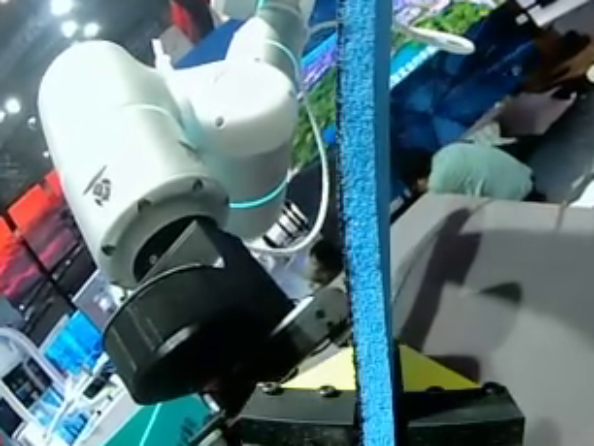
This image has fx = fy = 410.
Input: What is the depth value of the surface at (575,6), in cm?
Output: Approx. 318.3 cm.
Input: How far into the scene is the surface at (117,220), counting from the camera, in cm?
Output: Approx. 20.9 cm.
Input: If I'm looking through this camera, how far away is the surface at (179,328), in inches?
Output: Approx. 5.7 in.
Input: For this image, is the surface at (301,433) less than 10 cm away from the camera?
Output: Yes.
